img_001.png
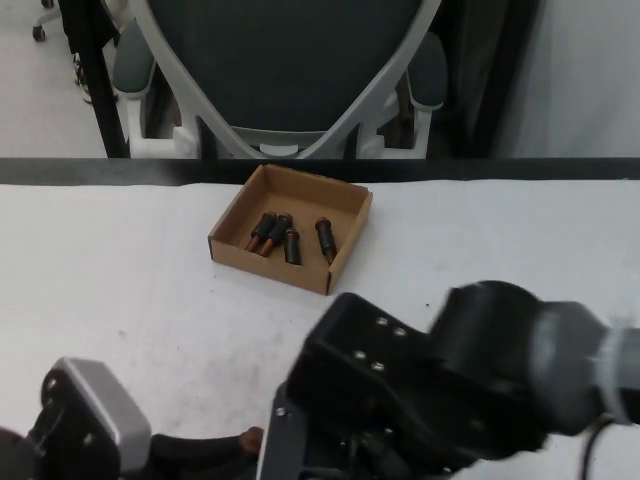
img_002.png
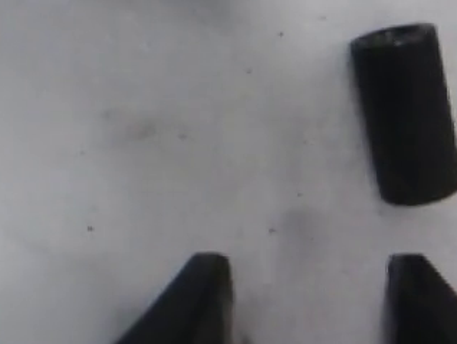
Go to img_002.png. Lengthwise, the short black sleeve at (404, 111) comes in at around 3.7 centimeters.
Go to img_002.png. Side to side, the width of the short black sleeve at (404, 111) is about 1.8 centimeters.
